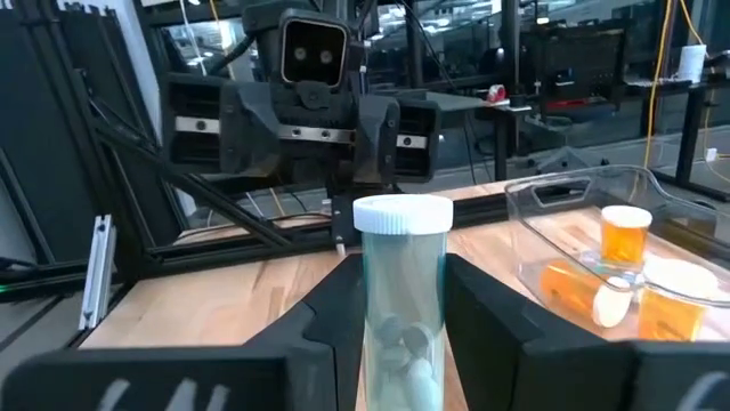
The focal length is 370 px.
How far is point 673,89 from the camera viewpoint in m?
2.170

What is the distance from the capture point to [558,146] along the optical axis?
3.305 m

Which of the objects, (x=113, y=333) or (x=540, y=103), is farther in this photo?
(x=540, y=103)

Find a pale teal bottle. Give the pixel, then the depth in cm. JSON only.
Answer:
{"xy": [402, 299], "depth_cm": 9.8}

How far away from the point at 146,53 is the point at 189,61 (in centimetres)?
33.7

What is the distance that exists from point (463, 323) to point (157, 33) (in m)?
3.872

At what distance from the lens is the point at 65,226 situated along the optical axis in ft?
7.210

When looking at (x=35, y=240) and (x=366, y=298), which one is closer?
(x=366, y=298)

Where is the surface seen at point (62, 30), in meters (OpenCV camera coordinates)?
(-0.373, -0.210, 0.439)

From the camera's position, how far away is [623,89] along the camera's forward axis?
6.751 feet

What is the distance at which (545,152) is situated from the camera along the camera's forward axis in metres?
3.322

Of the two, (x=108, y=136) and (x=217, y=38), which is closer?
(x=108, y=136)

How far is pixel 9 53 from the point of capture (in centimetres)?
188.9

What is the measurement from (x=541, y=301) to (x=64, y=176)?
262.9 cm

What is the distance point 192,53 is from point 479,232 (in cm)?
349.3

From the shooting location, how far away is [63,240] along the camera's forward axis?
2208 mm

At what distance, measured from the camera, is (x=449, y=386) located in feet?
0.987

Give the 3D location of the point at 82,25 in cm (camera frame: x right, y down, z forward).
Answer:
(-178.3, -110.1, 224.5)
